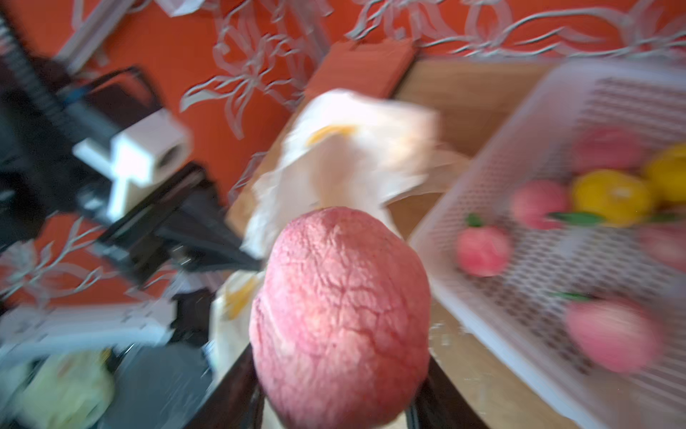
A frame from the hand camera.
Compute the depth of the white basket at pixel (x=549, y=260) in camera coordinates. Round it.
Roughly 33 cm
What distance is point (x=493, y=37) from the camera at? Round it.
Roughly 50 cm
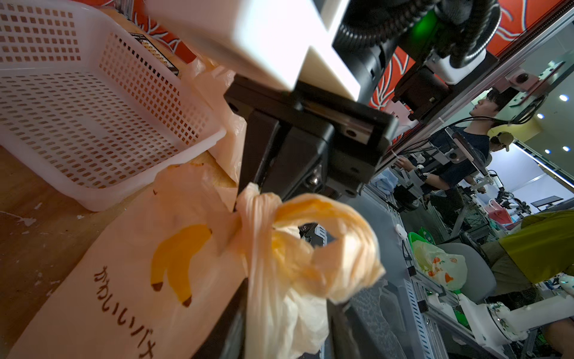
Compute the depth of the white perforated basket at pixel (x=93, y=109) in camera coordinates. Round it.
Roughly 37 cm
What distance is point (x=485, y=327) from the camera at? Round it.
Roughly 70 cm
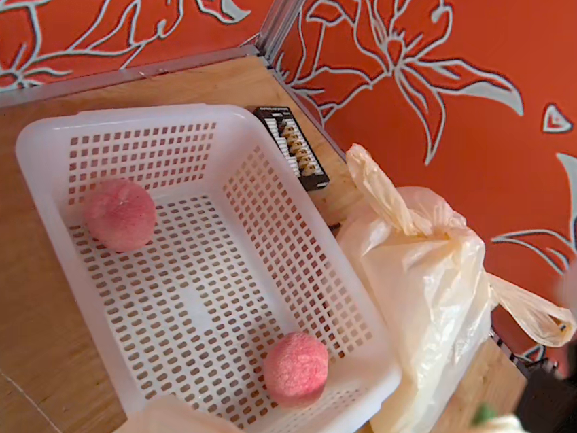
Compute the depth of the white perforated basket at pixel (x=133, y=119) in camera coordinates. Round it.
Roughly 46 cm
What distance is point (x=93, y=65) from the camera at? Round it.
Roughly 62 cm
